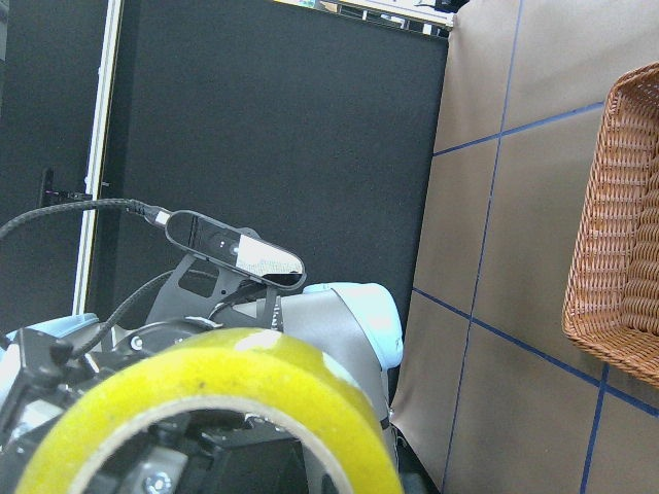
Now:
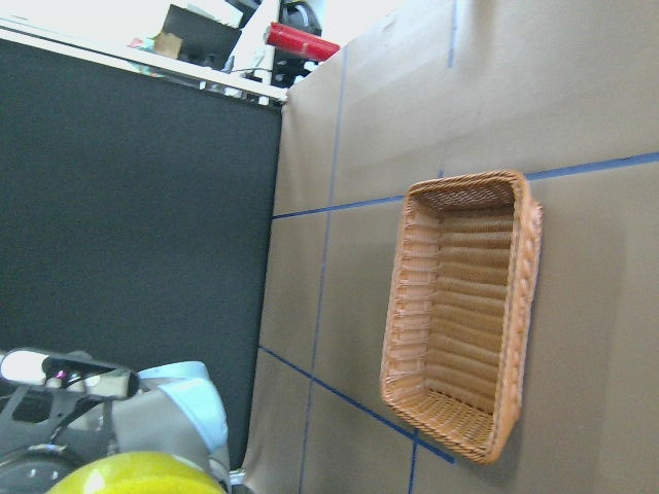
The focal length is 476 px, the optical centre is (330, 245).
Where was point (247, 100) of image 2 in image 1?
[411, 30]
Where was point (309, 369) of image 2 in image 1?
[468, 310]
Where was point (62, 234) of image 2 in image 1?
[233, 167]
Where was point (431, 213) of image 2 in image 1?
[645, 112]
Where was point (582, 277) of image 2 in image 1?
out of view
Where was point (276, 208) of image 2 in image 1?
[437, 144]
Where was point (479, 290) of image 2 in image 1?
out of view
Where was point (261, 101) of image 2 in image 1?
[425, 29]
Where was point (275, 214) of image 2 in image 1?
[436, 151]
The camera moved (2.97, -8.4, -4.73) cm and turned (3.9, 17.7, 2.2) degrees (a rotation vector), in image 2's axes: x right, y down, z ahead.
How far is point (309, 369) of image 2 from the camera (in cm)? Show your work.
Match in image 1: (468, 310)
Lens distortion: small
Corrected for the turn = (468, 310) rotated by (-3.9, -17.7, -2.2) degrees = (321, 338)
Shift in y = 338 - 369 = -31 px
Pixels from centre = 338 - 245 = 93 px
Depth = (focal length × move down - pixels from centre × move ahead) / shift = (476 × (-8.4) - 93 × (-4.73)) / (-31) = (-3998.4 - (-439.89)) / (-31) = -3558.51 / (-31) = 114.8 cm
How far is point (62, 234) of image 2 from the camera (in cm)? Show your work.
Match in image 1: (233, 167)
Lens distortion: small
Corrected for the turn = (233, 167) rotated by (-3.9, -17.7, -2.2) degrees = (63, 200)
Shift in y = 200 - 234 = -34 px
Pixels from centre = 200 - 245 = -45 px
Depth = (focal length × move down - pixels from centre × move ahead) / shift = (476 × (-8.4) - (-45) × (-4.73)) / (-34) = (-3998.4 - 212.85) / (-34) = -4211.25 / (-34) = 123.9 cm
